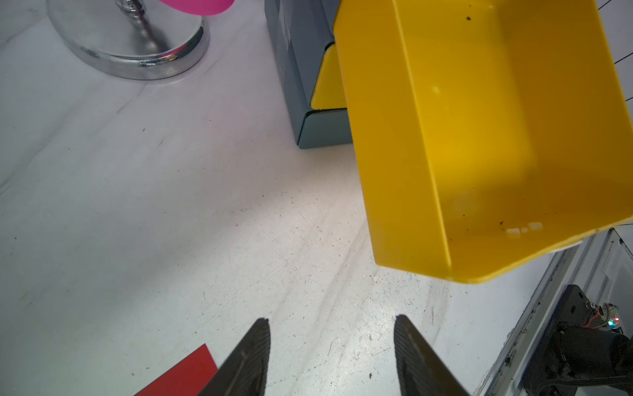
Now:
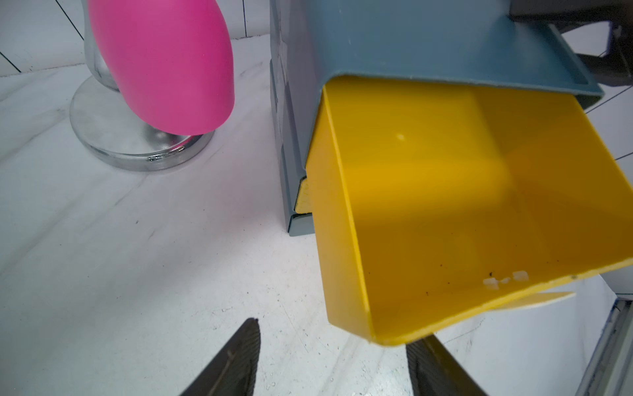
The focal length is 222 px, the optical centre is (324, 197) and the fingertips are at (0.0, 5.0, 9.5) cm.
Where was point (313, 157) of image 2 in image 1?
[348, 9]
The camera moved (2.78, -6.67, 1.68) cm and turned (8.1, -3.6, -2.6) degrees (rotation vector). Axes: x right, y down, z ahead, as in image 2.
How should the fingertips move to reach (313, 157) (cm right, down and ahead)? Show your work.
Same point in image 1: (348, 9)
Lens distortion: small, but non-square pixels can throw off triangulation
Depth by eye ≈ 12.3 cm
Right of the camera = (x - centre x) × depth / focal length = (313 - 324) × 12.3 / 222 = -0.6 cm
Down from the camera = (y - centre y) × depth / focal length = (157 - 197) × 12.3 / 222 = -2.2 cm
From the fingertips = (right, down, depth) - fingertips = (-0.6, -2.2, 12.3) - (0.0, 5.0, 9.5) = (-0.6, -7.2, 2.8) cm
Between the fingers? no
